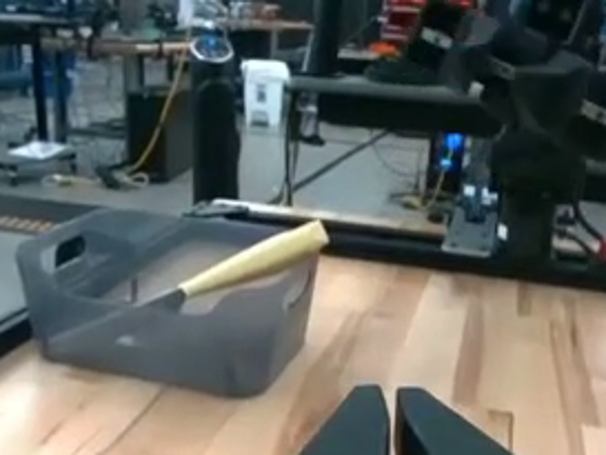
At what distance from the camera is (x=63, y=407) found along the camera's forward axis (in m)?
0.454

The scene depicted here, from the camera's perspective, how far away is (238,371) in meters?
0.471

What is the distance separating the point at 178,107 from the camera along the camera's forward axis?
4697mm

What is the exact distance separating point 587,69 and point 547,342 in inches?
8.50

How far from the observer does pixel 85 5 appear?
4.632m

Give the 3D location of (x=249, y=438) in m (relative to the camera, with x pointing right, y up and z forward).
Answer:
(-0.032, -0.128, 0.428)

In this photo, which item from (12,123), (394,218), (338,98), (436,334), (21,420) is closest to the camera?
(21,420)

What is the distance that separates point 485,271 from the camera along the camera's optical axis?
74.0 centimetres

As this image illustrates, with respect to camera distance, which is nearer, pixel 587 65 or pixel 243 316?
pixel 243 316

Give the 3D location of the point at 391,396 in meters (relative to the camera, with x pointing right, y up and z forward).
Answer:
(0.061, -0.116, 0.484)

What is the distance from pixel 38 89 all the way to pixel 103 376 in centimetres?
461.9

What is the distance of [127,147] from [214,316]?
4.580 metres

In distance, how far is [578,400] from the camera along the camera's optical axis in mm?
489

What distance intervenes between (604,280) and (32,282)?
53.4 cm

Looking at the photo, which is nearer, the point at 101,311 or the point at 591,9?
the point at 101,311

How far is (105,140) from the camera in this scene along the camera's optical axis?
5273 mm

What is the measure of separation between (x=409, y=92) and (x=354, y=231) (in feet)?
1.266

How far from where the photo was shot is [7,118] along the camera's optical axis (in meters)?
5.187

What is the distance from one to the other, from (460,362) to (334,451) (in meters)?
0.484

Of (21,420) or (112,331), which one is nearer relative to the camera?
(21,420)

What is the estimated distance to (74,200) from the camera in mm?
4136

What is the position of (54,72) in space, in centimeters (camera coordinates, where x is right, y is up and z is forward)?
(-161.8, 100.3, 483.8)

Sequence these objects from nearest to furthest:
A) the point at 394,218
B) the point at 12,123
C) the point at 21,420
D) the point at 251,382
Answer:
the point at 21,420 < the point at 251,382 < the point at 394,218 < the point at 12,123
